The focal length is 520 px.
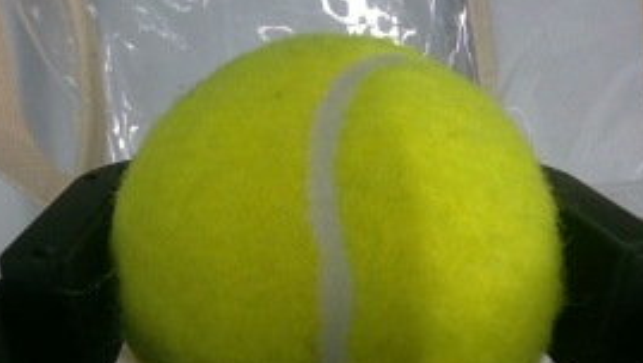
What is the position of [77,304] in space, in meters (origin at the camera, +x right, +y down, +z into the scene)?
(-0.034, 0.017, 0.068)

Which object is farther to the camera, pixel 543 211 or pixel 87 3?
pixel 87 3

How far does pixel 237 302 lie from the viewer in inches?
2.45

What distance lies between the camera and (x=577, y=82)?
337mm

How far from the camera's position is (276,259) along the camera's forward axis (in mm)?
62

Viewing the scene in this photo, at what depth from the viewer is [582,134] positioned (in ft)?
1.104

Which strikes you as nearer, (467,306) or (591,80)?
(467,306)

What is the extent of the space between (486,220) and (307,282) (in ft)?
0.081

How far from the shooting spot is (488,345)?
2.59 inches

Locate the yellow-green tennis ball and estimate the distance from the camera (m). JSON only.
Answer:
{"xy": [333, 256], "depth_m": 0.062}

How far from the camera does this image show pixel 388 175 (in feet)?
0.217

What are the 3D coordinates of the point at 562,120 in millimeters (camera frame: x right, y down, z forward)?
(148, -37, 334)

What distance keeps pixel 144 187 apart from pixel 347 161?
29mm

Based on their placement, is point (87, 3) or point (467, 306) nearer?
point (467, 306)

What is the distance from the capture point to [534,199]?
7.6cm

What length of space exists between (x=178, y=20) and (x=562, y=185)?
0.275 meters

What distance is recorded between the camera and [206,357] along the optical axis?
6.4cm

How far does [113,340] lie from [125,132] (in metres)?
0.250
